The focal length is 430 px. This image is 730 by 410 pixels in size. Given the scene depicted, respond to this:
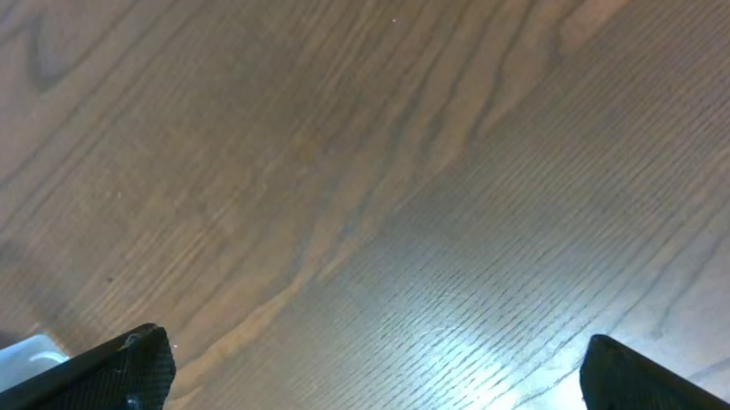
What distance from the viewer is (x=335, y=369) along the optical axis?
324mm

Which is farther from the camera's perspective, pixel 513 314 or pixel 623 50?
pixel 513 314

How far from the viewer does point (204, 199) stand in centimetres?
32.1

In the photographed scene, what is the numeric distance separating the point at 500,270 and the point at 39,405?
0.26 m

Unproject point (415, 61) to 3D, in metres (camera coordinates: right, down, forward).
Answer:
(0.033, -0.093, 0.276)

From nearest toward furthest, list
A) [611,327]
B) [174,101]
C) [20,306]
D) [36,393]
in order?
[36,393] < [611,327] < [174,101] < [20,306]

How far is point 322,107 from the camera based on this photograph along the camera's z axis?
11.53 inches

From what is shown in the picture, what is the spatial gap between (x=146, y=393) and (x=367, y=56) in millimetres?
240

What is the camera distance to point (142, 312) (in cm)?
34.9

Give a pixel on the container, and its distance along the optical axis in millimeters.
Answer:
(4,370), 353 millimeters

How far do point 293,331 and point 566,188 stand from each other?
218 mm

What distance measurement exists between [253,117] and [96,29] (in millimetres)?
136

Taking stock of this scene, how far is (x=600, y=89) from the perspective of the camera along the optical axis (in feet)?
0.85

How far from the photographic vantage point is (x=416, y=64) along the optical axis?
276mm

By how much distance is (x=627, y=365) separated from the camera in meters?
0.07

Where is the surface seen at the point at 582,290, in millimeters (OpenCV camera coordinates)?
(144, 56, 280)

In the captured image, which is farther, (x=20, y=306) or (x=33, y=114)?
(x=20, y=306)

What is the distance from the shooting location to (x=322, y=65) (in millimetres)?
288
